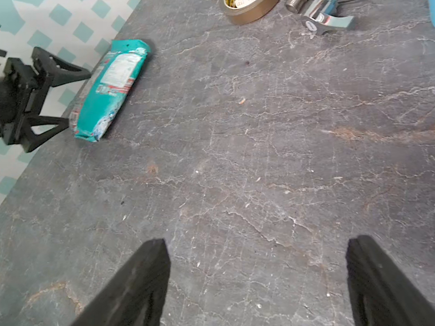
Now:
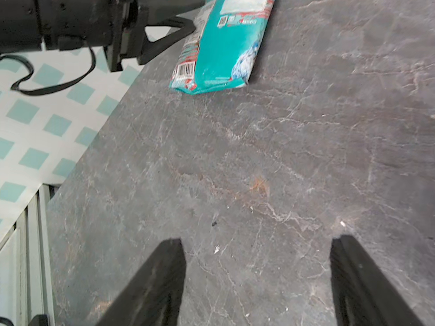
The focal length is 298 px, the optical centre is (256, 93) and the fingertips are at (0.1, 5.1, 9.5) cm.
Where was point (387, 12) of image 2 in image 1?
[222, 51]
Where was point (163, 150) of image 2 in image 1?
[82, 169]
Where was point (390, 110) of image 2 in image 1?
[221, 104]
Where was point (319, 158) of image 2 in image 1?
[185, 141]
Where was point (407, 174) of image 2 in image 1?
[227, 135]
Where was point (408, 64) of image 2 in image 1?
[230, 78]
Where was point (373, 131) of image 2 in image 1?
[213, 118]
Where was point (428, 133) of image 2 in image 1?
[237, 112]
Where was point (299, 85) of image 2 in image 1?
[176, 101]
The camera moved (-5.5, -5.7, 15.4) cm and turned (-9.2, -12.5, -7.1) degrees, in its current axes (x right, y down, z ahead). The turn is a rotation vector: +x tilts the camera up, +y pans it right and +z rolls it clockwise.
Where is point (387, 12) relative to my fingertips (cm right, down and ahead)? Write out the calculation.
Same point in image 1: (222, 51)
Lens distortion: small
Corrected for the turn = (222, 51) rotated by (9.2, 12.5, 7.1) degrees = (296, 1)
Shift in x = 296 − 387 = -91 px
Pixels from centre = 296 − 256 = 40 px
Depth = (focal length × move right − pixels from centre × move ahead) ÷ shift = (298 × (-5.5) − 40 × 15.4) ÷ (-91) = (-1639 − 616) ÷ (-91) = -2255 ÷ (-91) = 24.8 cm
Right of the camera ≈ 10.9 cm
Down from the camera ≈ -6.2 cm
From the fingertips = (right, down, depth) − fingertips = (10.9, -6.2, 24.8) − (0.1, 5.1, 9.5) = (10.8, -11.3, 15.3) cm
Between the fingers? no
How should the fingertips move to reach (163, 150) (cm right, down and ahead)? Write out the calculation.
Same point in image 1: (82, 169)
Lens distortion: small
Corrected for the turn = (82, 169) rotated by (9.2, 12.5, 7.1) degrees = (159, 99)
Shift in y = 99 − 150 = -51 px
Pixels from centre = 99 − 93 = 6 px
Depth = (focal length × move down − pixels from centre × move ahead) ÷ shift = (298 × (-5.7) − 6 × 15.4) ÷ (-51) = (-1698.6 − 92.4) ÷ (-51) = -1791 ÷ (-51) = 35.1 cm
Right of the camera ≈ -10.9 cm
Down from the camera ≈ 6.3 cm
From the fingertips = (right, down, depth) − fingertips = (-10.9, 6.3, 35.1) − (0.1, 5.1, 9.5) = (-11.0, 1.2, 25.6) cm
Between the fingers? no
